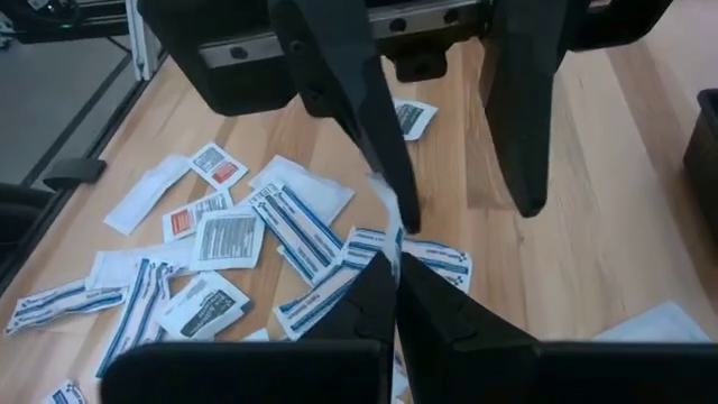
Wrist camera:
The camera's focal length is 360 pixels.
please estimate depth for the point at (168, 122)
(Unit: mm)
380 mm.

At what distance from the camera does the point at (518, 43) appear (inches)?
4.3 in.

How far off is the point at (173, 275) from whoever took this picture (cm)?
27.0 cm.

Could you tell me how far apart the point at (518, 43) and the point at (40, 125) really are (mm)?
2306 mm.

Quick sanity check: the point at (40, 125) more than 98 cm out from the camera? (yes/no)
Yes.

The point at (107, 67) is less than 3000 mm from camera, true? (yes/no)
Yes.

